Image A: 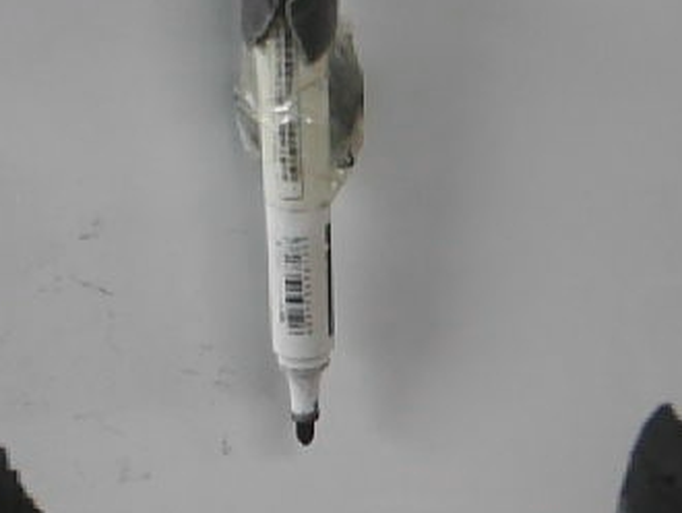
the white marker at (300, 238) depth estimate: 0.22 meters
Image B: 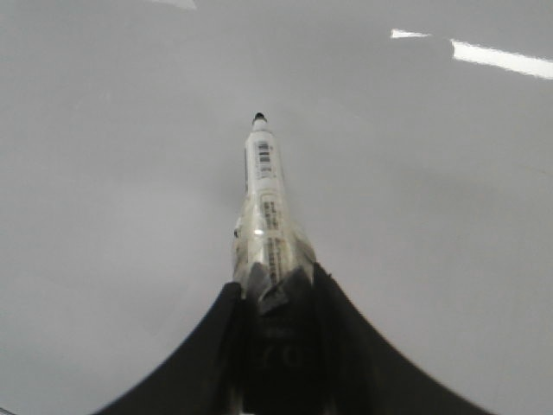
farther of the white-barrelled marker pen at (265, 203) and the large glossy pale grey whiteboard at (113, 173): the large glossy pale grey whiteboard
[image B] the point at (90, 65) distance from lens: 0.28 meters
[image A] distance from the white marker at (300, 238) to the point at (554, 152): 0.07 meters
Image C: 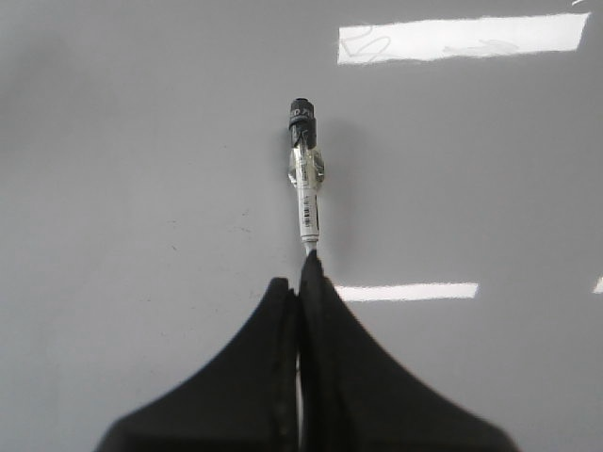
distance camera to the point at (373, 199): 0.38 meters
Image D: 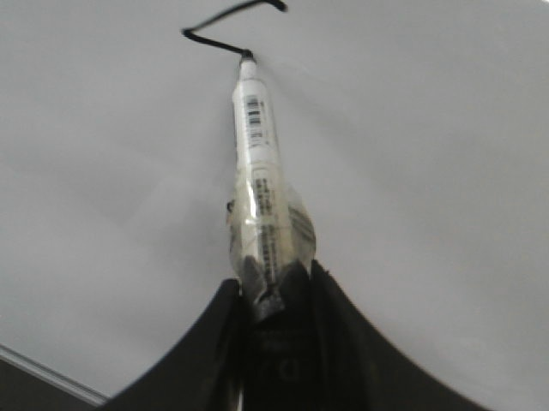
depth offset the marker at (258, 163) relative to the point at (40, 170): -0.12 meters
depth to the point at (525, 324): 0.21 meters
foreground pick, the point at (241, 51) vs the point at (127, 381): the point at (241, 51)
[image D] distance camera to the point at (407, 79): 0.19 meters
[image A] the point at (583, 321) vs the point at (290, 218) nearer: the point at (290, 218)
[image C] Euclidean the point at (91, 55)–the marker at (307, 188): 0.26 meters
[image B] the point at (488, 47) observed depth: 0.21 meters
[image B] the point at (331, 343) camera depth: 0.08 meters
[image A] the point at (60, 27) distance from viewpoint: 0.23 meters
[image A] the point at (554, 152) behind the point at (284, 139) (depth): 0.04 meters
